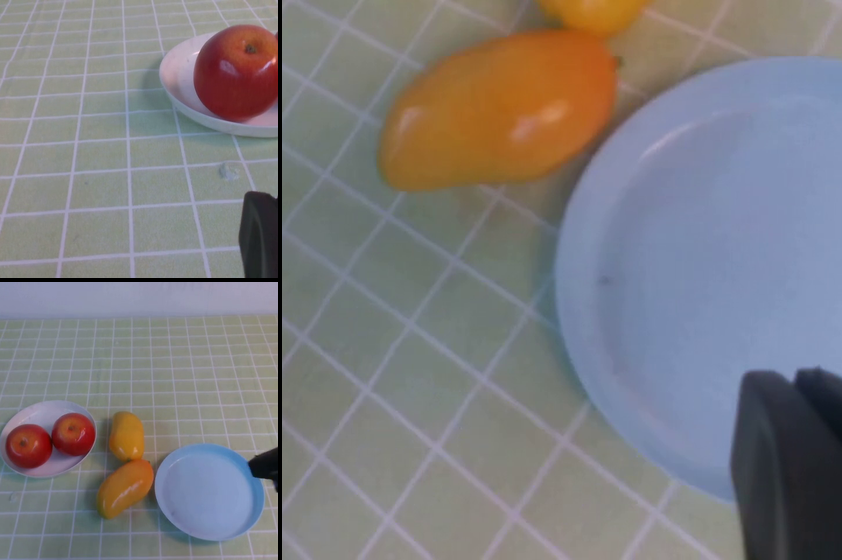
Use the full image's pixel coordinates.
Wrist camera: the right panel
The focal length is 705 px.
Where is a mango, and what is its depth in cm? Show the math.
Position in the image: (498, 107)
Opposite edges: (386, 118), (615, 99)
Size in the image = √((615 − 386)² + (118 − 99)²) = 230 px
Real size ≈ 10.9 cm
Depth = focal length × real size / size in the image = 705 × 10.9 / 230 = 33.4 cm
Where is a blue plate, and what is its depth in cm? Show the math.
Position in the image: (619, 350)
Opposite edges: (726, 65), (726, 500)
Size in the image = 500 − 65 = 435 px
Real size ≈ 19.5 cm
Depth = focal length × real size / size in the image = 705 × 19.5 / 435 = 31.6 cm
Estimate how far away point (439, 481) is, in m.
0.342
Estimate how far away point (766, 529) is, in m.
0.101
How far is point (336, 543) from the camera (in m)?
0.351
